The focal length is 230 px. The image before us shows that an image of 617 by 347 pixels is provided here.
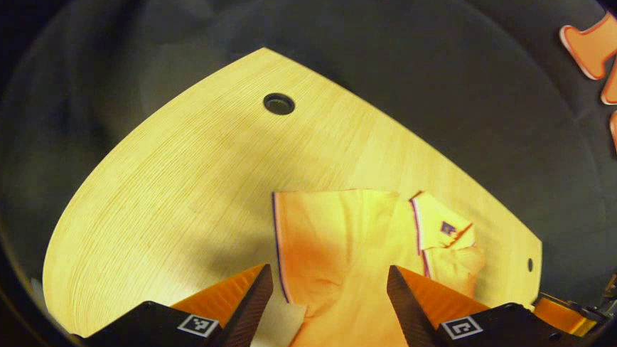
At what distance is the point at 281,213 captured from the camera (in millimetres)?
267

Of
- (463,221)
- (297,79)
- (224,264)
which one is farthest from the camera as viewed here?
(297,79)

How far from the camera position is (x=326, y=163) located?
33.5 cm

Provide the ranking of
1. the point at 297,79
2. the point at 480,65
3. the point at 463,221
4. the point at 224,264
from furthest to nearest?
the point at 297,79 → the point at 463,221 → the point at 480,65 → the point at 224,264

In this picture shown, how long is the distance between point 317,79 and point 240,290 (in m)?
0.453

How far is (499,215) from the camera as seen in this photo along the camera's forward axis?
0.414 meters

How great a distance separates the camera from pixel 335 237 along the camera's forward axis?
273 millimetres

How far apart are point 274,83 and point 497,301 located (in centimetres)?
68.1

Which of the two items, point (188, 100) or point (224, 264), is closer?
point (224, 264)

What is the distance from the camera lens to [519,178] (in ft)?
1.196

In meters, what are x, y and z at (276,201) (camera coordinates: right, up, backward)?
(-0.039, -0.038, -0.273)

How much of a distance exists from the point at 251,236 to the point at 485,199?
1.711 feet

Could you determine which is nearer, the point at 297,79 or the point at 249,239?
the point at 249,239

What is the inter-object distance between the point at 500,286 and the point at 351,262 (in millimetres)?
383

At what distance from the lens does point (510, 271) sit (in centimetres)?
32.5

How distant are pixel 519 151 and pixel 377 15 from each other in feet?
1.360

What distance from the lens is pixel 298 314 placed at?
0.205 meters

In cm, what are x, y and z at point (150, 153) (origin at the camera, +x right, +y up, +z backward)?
(-21.0, 2.9, -24.7)

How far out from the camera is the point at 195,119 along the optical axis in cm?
29.9

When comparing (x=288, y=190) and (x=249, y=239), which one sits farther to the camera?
(x=288, y=190)

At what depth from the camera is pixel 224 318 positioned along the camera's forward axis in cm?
7.9

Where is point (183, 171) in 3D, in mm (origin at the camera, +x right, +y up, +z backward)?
(-156, 3, -253)

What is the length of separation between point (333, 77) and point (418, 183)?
0.960 ft
